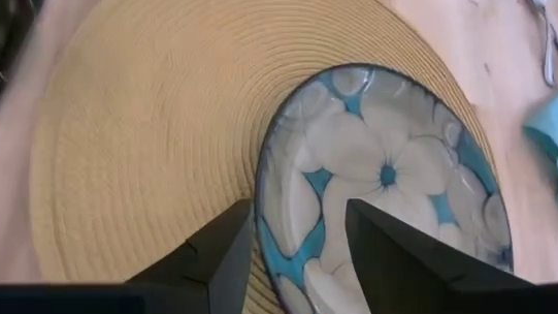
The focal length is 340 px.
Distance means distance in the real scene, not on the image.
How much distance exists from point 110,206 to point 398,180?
19.3 cm

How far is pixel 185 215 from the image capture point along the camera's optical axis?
183 millimetres

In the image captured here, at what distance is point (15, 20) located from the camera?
15.0 cm

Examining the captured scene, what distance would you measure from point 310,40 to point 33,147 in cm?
20.0

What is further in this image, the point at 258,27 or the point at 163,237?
the point at 258,27

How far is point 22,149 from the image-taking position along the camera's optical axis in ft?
0.516

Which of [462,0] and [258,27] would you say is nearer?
[258,27]

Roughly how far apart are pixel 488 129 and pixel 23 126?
388 mm

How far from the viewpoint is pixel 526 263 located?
0.309 meters

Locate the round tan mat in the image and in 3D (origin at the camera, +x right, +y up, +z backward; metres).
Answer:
(141, 140), at (-0.077, 0.009, -0.183)

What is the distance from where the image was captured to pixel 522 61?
42.7cm

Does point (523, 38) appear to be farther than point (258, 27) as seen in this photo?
Yes

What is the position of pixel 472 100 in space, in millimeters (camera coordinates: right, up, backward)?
(199, 58, -349)

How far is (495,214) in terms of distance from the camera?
0.881 ft

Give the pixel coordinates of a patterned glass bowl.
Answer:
[390, 173]

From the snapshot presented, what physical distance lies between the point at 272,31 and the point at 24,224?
19.6cm

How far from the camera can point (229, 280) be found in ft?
0.232

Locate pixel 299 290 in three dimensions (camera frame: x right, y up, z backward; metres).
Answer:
(0.011, -0.072, -0.182)

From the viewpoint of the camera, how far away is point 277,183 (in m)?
0.195
